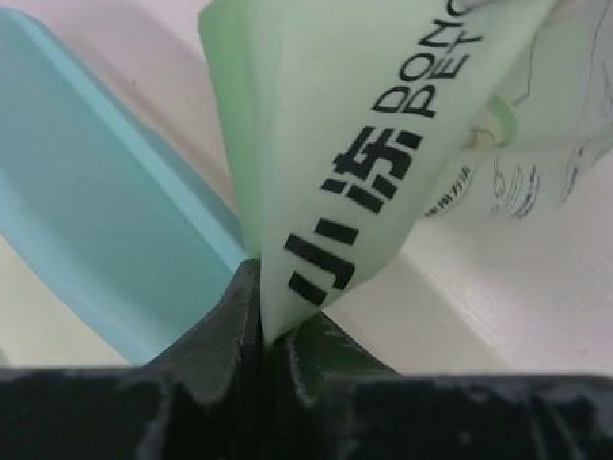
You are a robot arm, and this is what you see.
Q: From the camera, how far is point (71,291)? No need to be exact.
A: 19 cm
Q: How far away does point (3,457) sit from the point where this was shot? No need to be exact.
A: 3 cm
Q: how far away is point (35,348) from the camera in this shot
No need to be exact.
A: 41 cm
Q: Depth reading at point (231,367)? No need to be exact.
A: 8 cm
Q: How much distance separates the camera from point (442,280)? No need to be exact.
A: 29 cm
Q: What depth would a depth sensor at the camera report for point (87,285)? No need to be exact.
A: 19 cm
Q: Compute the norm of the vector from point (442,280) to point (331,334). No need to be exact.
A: 20 cm
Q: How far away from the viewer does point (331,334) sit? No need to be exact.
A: 9 cm
